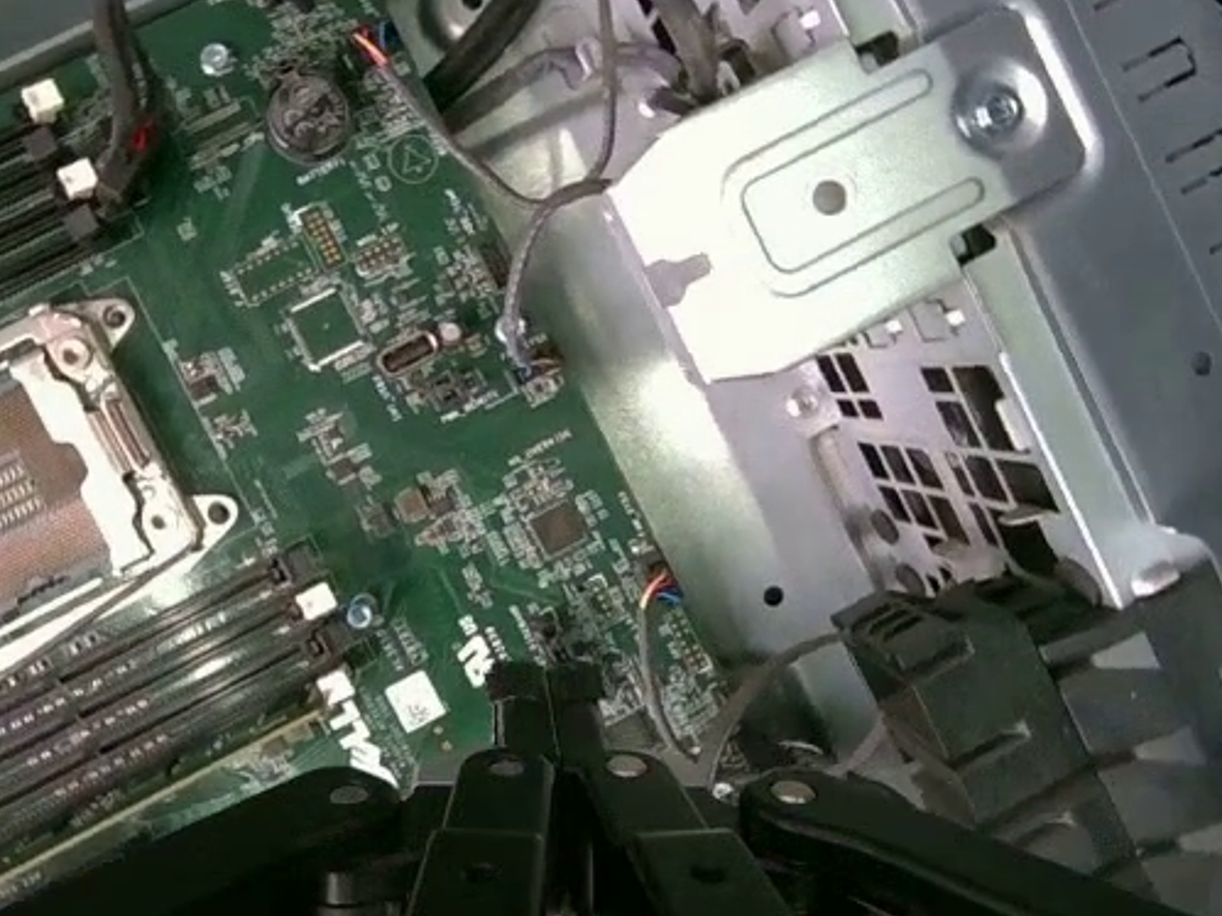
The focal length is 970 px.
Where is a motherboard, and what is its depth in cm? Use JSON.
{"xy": [143, 513], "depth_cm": 24.1}
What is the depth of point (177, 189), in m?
0.246
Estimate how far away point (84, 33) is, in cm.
23.8
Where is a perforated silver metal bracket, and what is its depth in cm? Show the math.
Position in the image: (806, 206)
Opposite edges: (795, 67), (914, 301)
Apparent size = √((914 − 795)² + (301 − 67)²) = 263 px
True size ≈ 4.8 cm
Depth = focal length × true size ÷ apparent size = 970 × 4.8 ÷ 263 = 17.7 cm
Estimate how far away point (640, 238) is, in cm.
17.3
